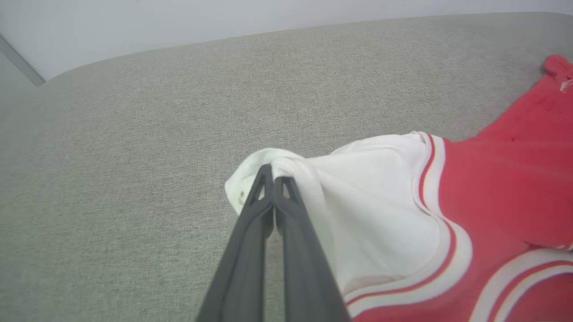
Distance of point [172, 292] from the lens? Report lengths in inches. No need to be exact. About 6 in.
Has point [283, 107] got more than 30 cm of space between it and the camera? No.
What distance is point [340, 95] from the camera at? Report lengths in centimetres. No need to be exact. It's 24 cm away.
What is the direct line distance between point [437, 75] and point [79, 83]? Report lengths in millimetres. About 512 mm apart.
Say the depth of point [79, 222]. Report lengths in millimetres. Roughly 177 mm.
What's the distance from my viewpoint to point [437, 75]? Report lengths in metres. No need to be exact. Roughly 0.25 m from the viewpoint.
